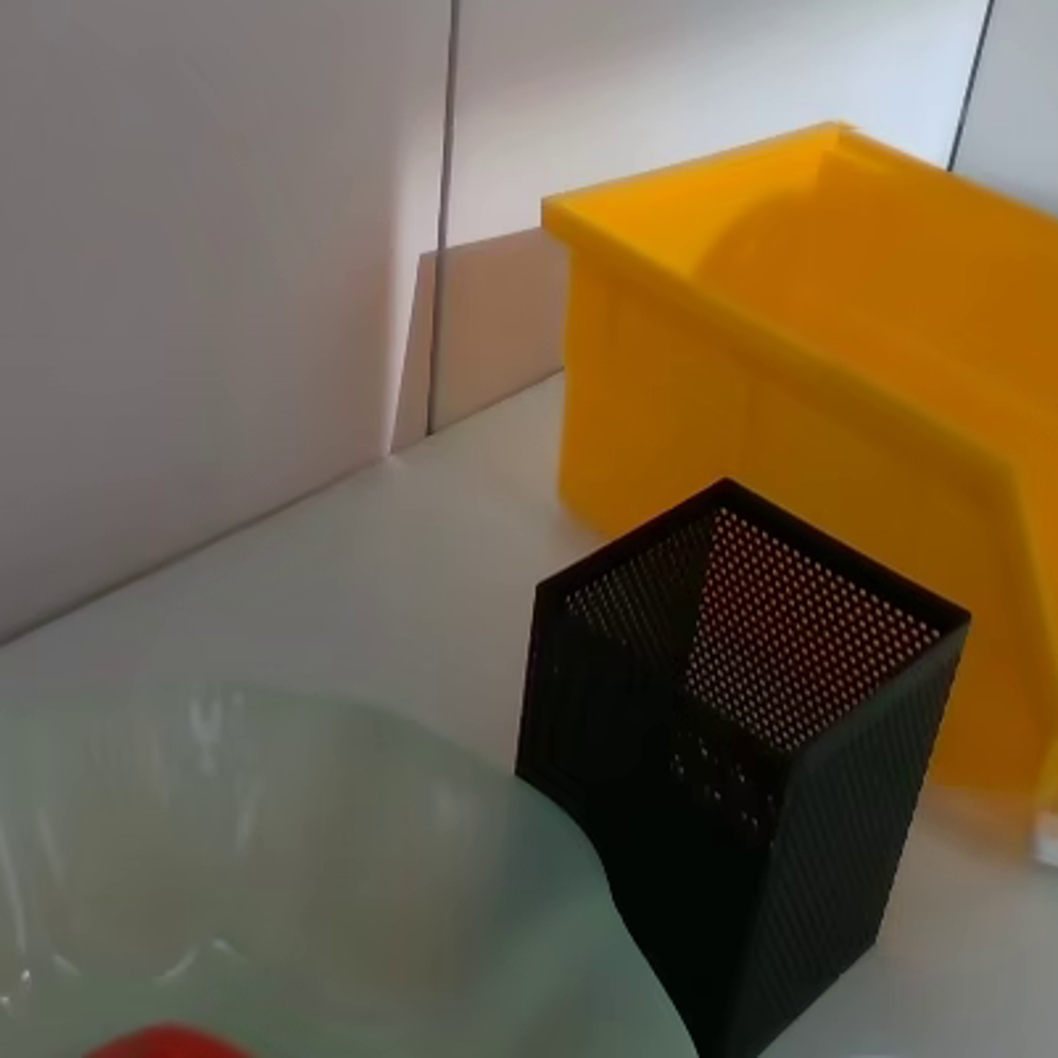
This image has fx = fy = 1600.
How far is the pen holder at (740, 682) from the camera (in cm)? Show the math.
Real size: about 11.7 cm
Edges: (635, 531), (883, 908)
Size in the image = sqrt((883 - 635)^2 + (908 - 531)^2) = 451 px
Depth = focal length * real size / size in the image = 1600 * 11.7 / 451 = 41.5 cm
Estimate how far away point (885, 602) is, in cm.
37.8
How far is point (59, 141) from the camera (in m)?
0.430
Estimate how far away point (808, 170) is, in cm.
57.8
